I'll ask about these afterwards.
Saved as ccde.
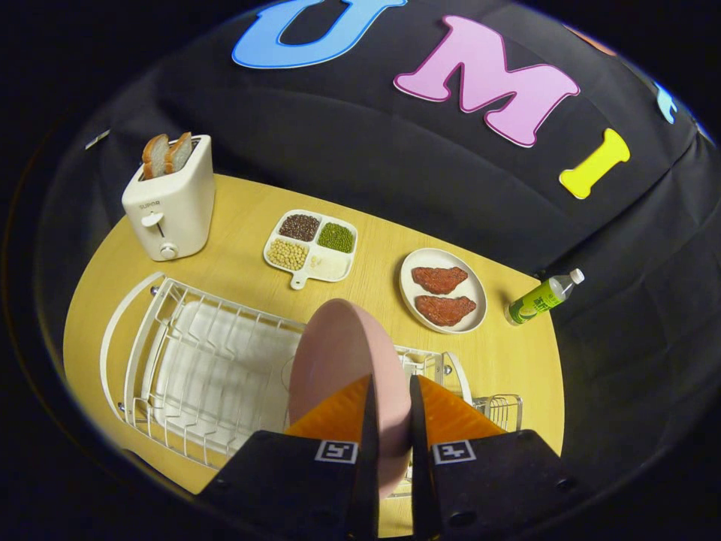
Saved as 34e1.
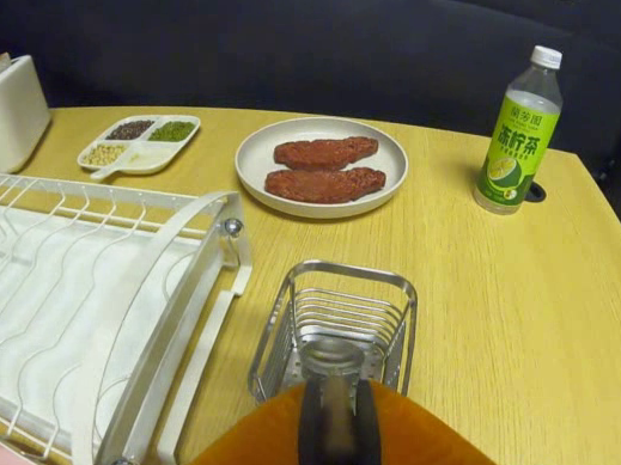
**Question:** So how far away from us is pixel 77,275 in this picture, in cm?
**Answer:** 31.4 centimetres

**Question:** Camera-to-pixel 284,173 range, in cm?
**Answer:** 42.3 centimetres

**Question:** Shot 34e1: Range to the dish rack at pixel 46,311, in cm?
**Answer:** 28.2 centimetres

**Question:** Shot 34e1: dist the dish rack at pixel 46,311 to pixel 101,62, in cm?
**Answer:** 59.2 centimetres

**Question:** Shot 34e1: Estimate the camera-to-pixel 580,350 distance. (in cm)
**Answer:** 25.7 centimetres

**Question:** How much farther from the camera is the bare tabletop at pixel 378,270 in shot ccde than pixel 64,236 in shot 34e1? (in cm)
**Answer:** 10.9 centimetres

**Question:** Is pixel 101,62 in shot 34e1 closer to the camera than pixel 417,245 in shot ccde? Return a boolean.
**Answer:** false

